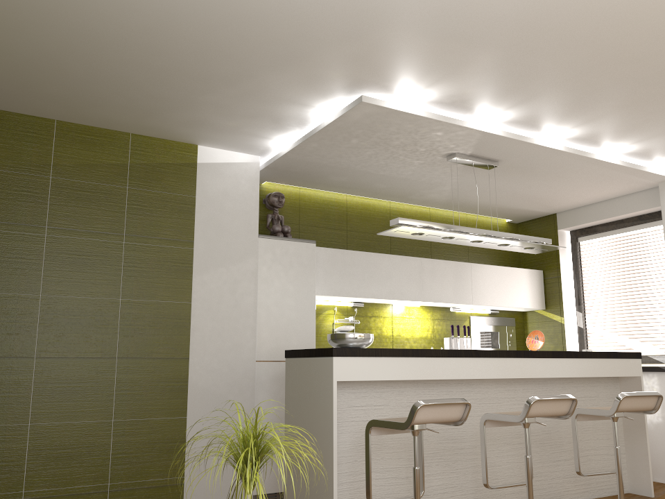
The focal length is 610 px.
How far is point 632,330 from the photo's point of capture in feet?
19.9

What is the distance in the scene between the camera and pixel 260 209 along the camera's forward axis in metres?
5.59

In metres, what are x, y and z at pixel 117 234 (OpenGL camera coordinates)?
(-1.56, 0.11, -4.46)

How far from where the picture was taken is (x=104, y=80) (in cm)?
377

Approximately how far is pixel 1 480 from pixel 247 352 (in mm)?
1824

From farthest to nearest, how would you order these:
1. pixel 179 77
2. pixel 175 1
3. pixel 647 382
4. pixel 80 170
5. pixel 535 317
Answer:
pixel 535 317 → pixel 647 382 → pixel 80 170 → pixel 179 77 → pixel 175 1

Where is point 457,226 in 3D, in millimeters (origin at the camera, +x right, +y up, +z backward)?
(953, 175, -4698)

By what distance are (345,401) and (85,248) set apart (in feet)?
6.94

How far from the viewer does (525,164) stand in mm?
5121

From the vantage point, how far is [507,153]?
4.84 m

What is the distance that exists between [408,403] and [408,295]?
6.08 ft

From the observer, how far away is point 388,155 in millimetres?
4876

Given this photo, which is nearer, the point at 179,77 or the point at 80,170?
the point at 179,77

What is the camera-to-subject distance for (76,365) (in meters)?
4.18

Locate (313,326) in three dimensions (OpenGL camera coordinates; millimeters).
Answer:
(-162, -643, -5141)

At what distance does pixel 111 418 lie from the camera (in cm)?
424

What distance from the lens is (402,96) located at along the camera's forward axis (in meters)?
4.01

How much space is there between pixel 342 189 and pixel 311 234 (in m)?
0.52

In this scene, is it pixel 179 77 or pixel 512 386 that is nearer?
pixel 179 77

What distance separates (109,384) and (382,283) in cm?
257

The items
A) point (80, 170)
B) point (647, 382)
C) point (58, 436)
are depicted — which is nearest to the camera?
point (58, 436)

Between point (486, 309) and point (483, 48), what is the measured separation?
3904 millimetres

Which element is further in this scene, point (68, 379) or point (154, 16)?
point (68, 379)
